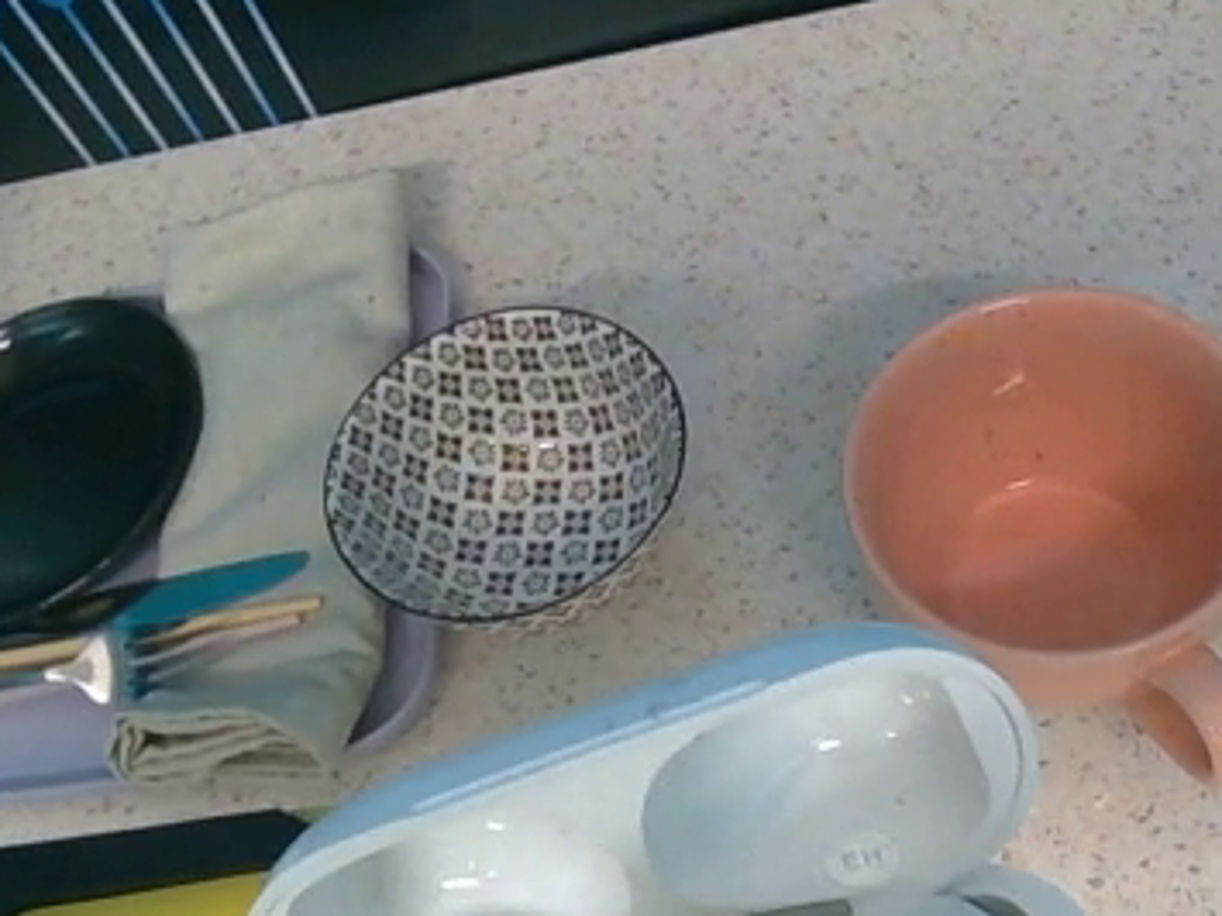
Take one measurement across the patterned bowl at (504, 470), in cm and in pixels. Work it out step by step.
Physical size ≈ 10.3 cm
Edge pixels: (507, 311), (507, 621)
Size in the image = 621 − 311 = 310 px
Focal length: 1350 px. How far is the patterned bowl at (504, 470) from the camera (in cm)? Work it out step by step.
Distance = focal length × physical size ÷ size in the image = 1350 × 10.3 ÷ 310 = 44.9 cm
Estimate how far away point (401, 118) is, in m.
0.593
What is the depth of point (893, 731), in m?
0.101
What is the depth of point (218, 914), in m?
0.110
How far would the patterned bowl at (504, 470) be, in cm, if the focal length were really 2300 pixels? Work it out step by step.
Distance = focal length × physical size ÷ size in the image = 2300 × 10.3 ÷ 310 = 76.4 cm
